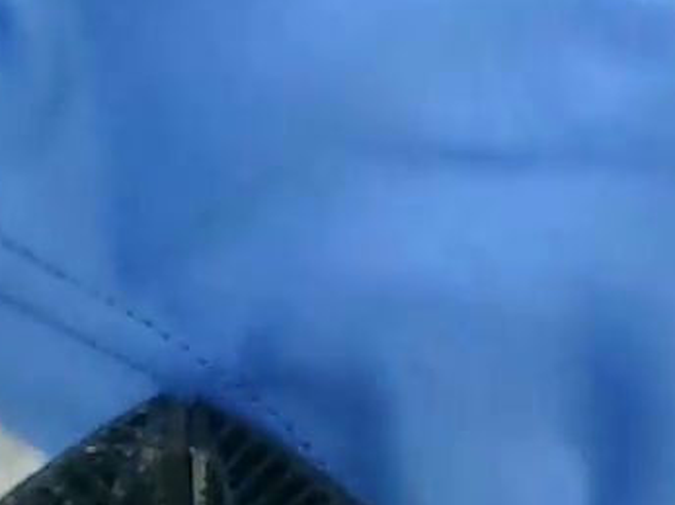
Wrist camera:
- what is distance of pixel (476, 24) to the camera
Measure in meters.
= 0.104
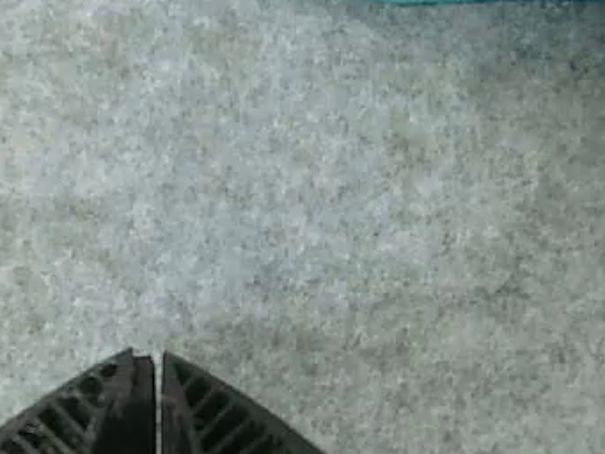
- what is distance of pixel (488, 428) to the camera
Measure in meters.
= 0.139
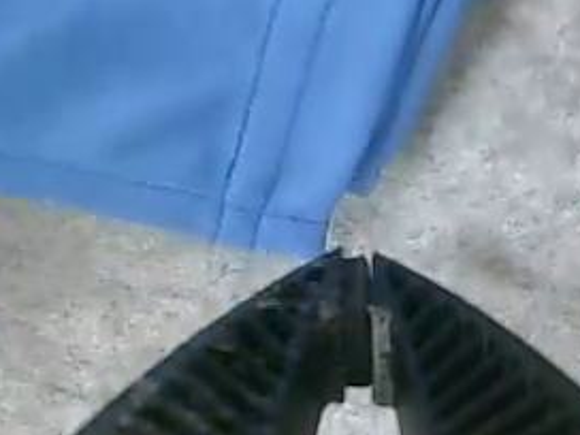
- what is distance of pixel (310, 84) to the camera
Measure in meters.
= 0.172
